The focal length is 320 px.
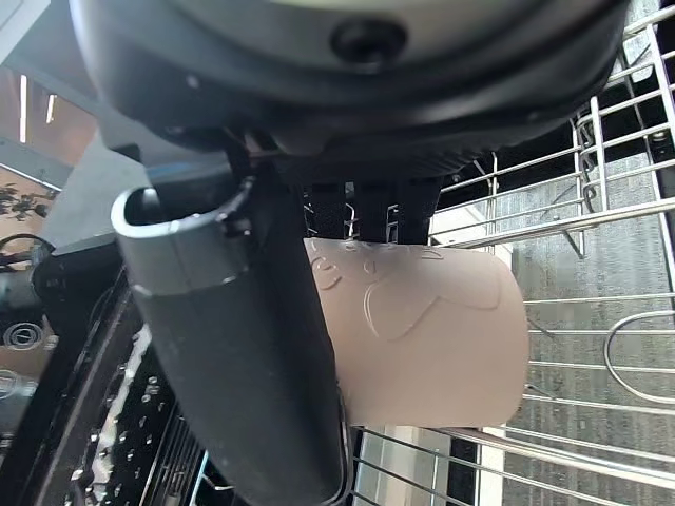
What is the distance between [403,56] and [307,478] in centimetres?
8.8

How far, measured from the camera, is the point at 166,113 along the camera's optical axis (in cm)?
4.7

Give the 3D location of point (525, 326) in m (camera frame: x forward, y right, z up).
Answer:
(0.111, 0.066, -0.021)

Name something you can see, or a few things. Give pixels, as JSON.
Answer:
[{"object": "cup", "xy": [422, 317]}]

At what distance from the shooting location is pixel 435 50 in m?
0.04

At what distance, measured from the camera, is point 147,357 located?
0.21 meters

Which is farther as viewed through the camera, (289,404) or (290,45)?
(289,404)

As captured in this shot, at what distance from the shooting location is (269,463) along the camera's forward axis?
0.230ft

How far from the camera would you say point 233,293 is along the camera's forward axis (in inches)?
2.04

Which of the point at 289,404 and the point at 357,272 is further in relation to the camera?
the point at 357,272

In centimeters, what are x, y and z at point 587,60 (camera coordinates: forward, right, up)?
(4.7, 3.8, 3.1)

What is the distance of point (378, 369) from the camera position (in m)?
0.10

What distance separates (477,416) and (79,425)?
213 millimetres

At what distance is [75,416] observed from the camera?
182mm

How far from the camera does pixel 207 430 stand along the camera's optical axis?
0.07 metres

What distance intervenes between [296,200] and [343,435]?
0.209 ft

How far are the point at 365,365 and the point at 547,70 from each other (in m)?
0.08

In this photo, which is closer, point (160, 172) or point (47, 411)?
point (160, 172)
